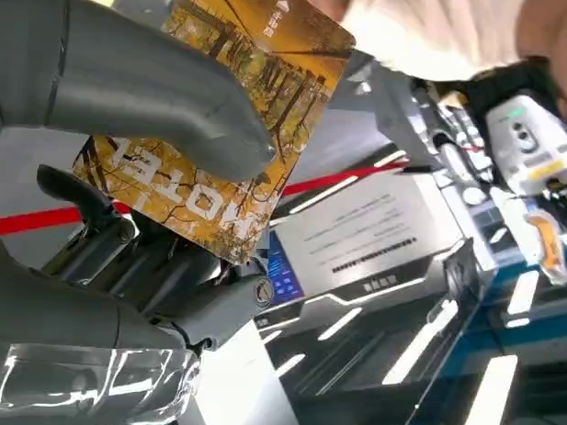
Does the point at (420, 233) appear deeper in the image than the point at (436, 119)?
yes

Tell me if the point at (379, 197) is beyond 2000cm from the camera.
no

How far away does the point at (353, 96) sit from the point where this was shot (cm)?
411

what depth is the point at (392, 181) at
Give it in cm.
775

